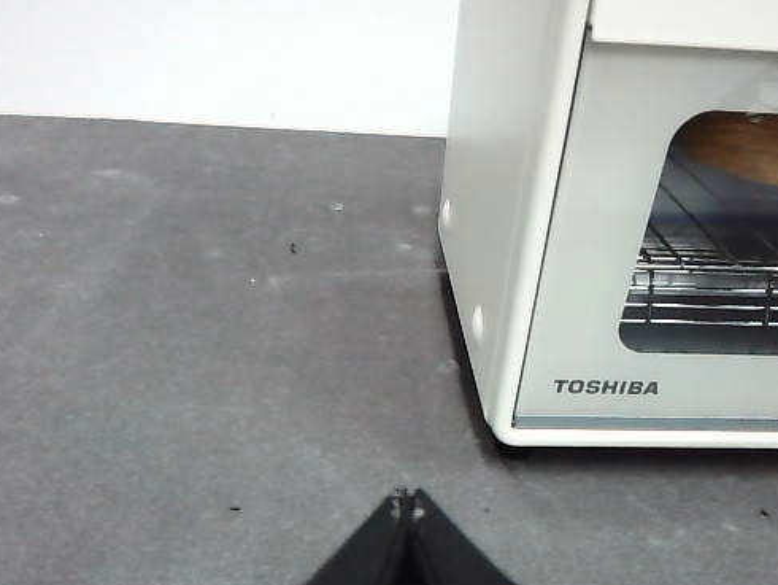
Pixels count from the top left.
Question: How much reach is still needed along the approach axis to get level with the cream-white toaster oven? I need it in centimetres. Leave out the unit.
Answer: 13.2

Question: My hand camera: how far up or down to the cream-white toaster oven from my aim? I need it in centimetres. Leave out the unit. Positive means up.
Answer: +4.1

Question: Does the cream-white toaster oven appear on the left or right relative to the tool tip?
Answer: right

